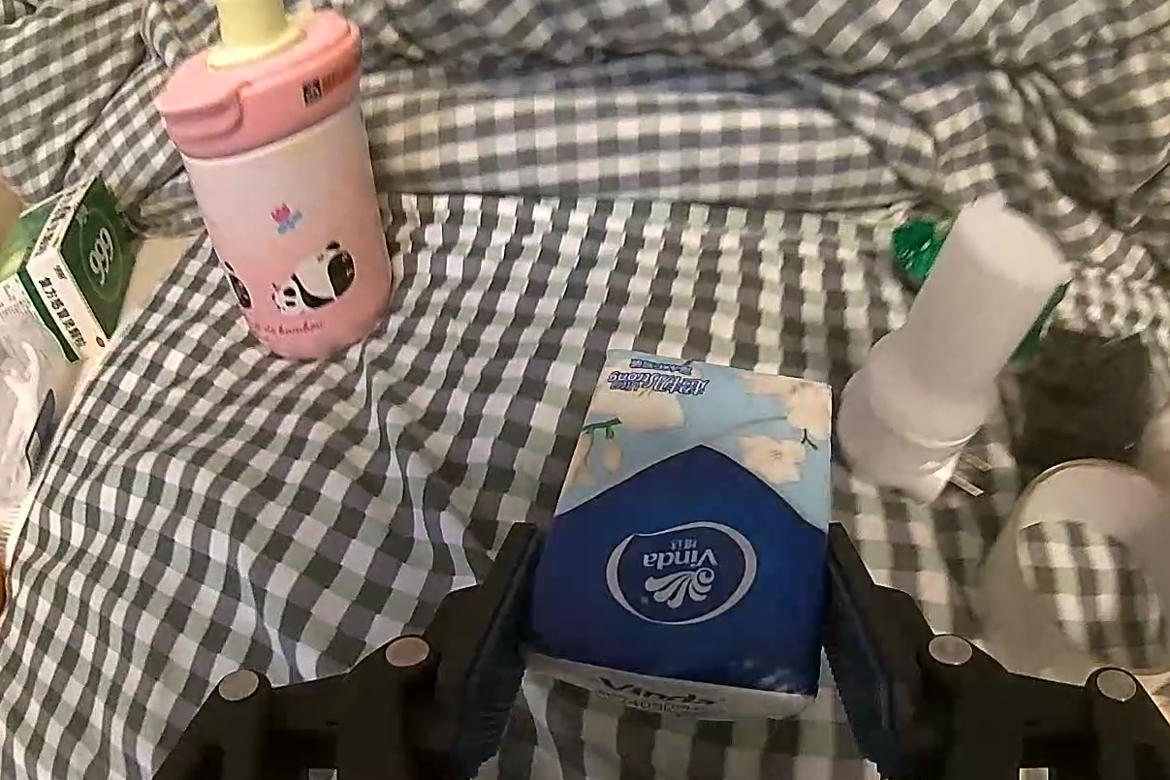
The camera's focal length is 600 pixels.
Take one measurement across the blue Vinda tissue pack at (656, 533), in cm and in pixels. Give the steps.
Real span ≈ 4.8 cm
Endpoints: (554, 518), (825, 558)
Span in pixels = √((825 - 554)² + (558 - 518)²) = 274 px
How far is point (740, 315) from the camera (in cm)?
24.3
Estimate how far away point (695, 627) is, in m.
0.09
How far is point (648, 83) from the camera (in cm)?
27.1
